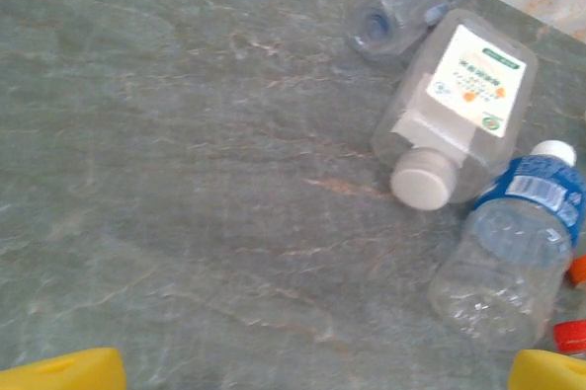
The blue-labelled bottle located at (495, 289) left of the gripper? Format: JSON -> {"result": false}
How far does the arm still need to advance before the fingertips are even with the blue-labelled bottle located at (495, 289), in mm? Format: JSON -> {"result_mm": 102}
